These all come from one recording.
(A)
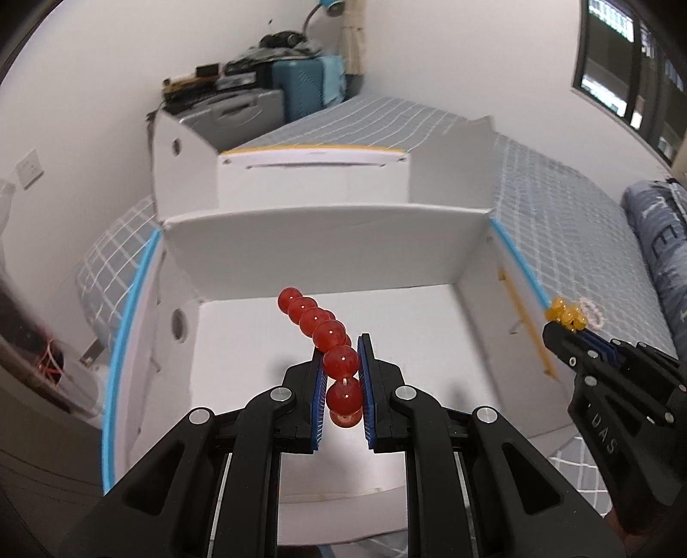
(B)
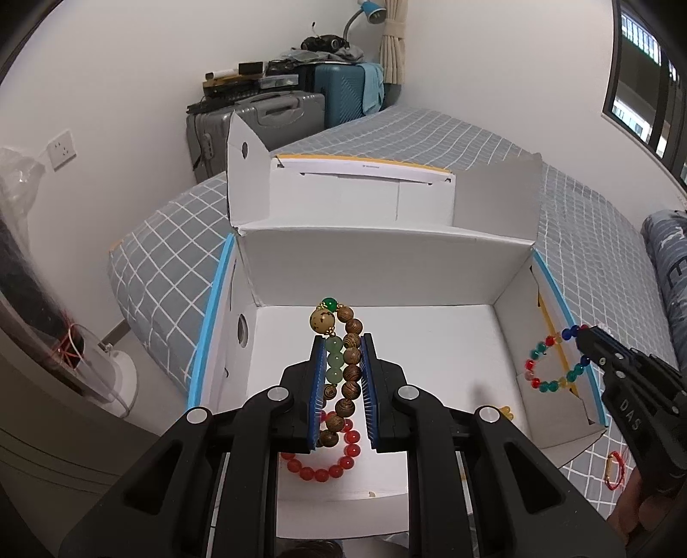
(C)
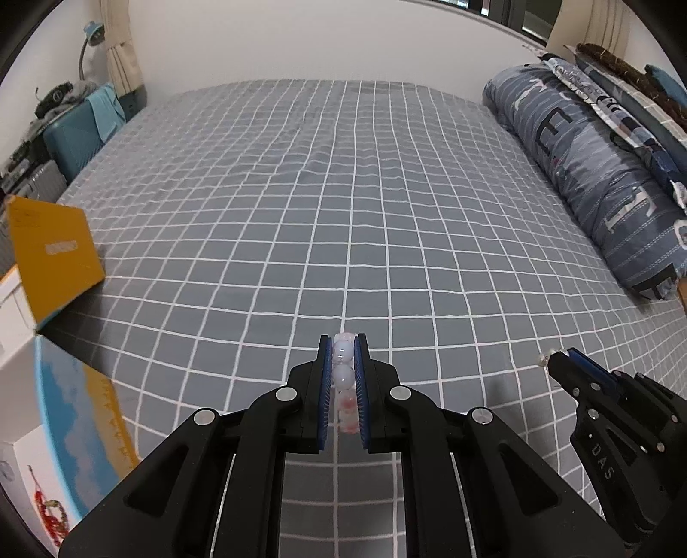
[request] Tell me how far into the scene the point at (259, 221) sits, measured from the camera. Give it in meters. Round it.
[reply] 0.37 m.
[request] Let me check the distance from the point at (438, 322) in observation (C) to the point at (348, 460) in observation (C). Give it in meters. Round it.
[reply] 0.17 m.
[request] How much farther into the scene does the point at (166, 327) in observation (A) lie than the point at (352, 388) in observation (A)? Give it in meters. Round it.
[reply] 0.11 m.
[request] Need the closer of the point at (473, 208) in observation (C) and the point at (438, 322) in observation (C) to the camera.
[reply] The point at (438, 322) in observation (C).
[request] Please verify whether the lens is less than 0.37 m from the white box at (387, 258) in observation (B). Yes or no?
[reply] Yes.
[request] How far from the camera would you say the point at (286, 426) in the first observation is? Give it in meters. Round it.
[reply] 0.06 m.
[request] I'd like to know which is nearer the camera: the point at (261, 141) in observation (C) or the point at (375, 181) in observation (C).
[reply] The point at (375, 181) in observation (C).
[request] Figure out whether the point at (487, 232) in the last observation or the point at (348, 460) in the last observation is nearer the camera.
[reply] The point at (348, 460) in the last observation.
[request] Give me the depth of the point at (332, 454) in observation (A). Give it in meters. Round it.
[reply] 0.20 m.
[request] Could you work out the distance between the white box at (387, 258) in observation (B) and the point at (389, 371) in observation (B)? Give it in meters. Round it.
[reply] 0.18 m.
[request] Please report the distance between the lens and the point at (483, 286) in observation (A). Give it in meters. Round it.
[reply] 0.27 m.
